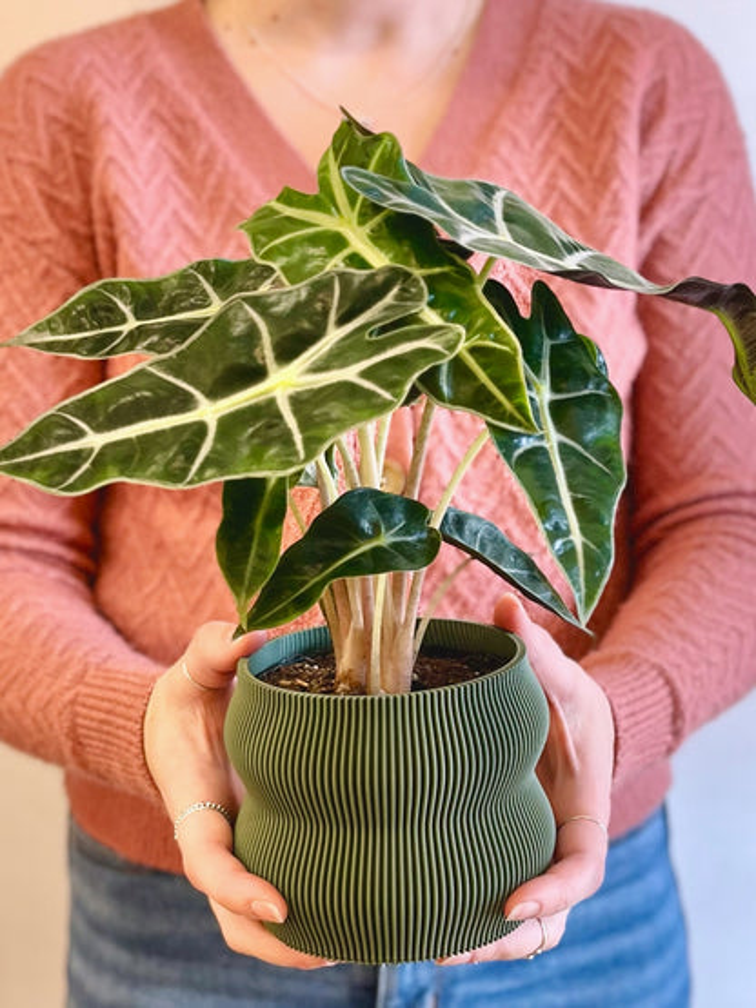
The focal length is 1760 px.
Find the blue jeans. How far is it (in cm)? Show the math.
Pixel: (198, 970)
Opposite edges: (73, 948), (684, 948)
Size in pixels = 684 - 73 = 611 px
Real size ~ 37.0 cm
Depth = focal length * real size / size in pixels = 1760 * 37.0 / 611 = 106.6 cm
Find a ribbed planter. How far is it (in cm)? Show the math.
Pixel: (393, 803)
Opposite edges: (237, 832), (531, 774)
Size in pixels = sqrt((531 - 237)**2 + (832 - 774)**2) = 300 px
Real size ~ 12.7 cm
Depth = focal length * real size / size in pixels = 1760 * 12.7 / 300 = 74.5 cm
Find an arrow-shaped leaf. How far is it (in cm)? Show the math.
Pixel: (566, 442)
Opposite edges: (540, 286), (587, 616)
Size in pixels = sqrt((587 - 540)**2 + (616 - 286)**2) = 333 px
Real size ~ 13.9 cm
Depth = focal length * real size / size in pixels = 1760 * 13.9 / 333 = 73.5 cm
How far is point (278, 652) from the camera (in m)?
0.807
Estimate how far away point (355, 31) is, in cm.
111.3
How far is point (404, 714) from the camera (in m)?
0.727
